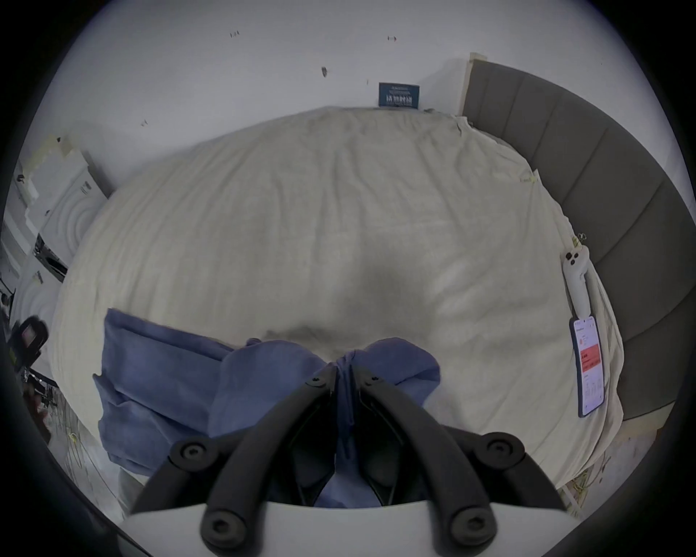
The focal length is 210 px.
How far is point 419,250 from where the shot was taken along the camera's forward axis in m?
0.264

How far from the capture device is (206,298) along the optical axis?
0.809ft

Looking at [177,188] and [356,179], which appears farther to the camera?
[177,188]

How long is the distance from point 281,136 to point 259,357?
0.613m

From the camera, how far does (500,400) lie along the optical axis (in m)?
0.165

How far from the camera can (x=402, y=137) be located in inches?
17.39

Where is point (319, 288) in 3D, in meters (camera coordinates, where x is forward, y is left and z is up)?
(0.247, 0.035, -0.011)

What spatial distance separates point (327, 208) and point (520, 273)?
1.026ft

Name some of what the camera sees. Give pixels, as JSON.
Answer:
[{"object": "white handle", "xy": [578, 285]}, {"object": "shirt", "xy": [161, 376]}, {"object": "grey headboard", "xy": [601, 189]}]

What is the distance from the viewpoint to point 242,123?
68.5 cm

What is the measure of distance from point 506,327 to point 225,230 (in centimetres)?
44.6

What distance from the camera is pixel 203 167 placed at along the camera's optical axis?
46.1 cm

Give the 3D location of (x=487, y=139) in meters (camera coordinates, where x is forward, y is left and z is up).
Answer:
(0.418, -0.406, 0.406)

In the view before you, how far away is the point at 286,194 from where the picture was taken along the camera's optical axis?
13.33 inches

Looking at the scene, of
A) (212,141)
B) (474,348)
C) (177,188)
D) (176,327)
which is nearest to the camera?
(474,348)

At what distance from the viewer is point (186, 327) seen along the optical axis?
226 millimetres

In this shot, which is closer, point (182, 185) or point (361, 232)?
point (361, 232)

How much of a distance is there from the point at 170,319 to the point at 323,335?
9.47 inches
